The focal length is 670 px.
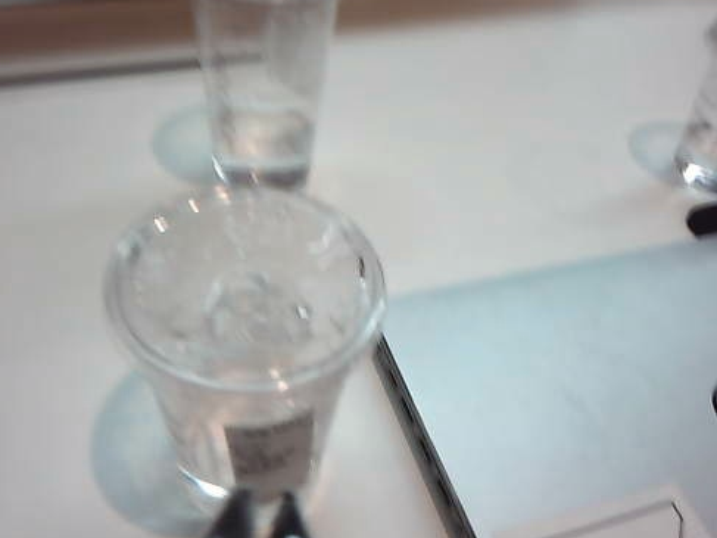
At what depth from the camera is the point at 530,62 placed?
622mm

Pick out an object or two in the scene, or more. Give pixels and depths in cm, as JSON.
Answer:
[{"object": "coffee cup", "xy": [246, 338], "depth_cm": 20.7}, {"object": "laptop", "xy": [613, 397], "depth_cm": 33.9}]

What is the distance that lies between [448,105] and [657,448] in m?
0.325

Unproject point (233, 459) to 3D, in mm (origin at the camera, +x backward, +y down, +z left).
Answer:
(-241, 68, 45)

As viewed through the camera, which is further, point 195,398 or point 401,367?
point 401,367

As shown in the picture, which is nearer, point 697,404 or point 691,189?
point 697,404

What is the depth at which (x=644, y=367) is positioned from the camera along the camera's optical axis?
35.4cm

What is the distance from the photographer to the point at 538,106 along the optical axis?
0.568 m

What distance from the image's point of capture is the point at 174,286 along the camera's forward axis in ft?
0.703

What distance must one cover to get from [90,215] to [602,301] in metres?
0.312

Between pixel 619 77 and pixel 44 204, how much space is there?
500 millimetres

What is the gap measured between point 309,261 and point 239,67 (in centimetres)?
18.5

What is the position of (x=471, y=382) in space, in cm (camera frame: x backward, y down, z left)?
(-33.5, 5.6, -5.6)

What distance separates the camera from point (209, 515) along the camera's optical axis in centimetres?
29.4

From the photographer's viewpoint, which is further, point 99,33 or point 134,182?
point 99,33

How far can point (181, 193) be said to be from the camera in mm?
439

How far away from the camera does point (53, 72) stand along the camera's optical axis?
0.519 metres

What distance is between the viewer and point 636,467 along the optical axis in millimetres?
313
